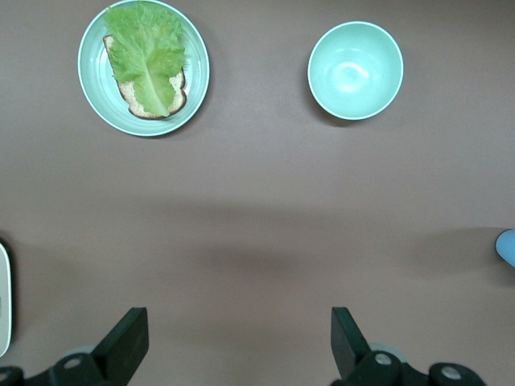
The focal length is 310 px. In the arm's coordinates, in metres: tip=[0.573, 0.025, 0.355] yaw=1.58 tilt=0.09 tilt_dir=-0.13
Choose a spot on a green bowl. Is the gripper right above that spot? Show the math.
Green bowl: pixel (354, 70)
Where the gripper would land: (256, 195)
Error right in the picture ≈ 0.155 m
Error up in the picture ≈ 0.196 m
Picture right, in the arm's axes = (cos(yaw), sin(yaw)) = (cos(1.58), sin(1.58)) = (-0.009, 1.000)
Picture up, in the arm's axes = (-sin(yaw), cos(yaw)) = (-1.000, -0.009)
Move = error right × picture right + error up × picture up = 0.155 × (-0.009, 1.000) + 0.196 × (-1.000, -0.009) = (-0.197, 0.153) m
Target = tip + move = (0.573, 0.025) + (-0.197, 0.153) = (0.376, 0.178) m
Distance to move = √((-0.197)² + 0.153²) = 0.249 m
Lined up (within 0.02 m)? 0.249 ≥ 0.02, so no
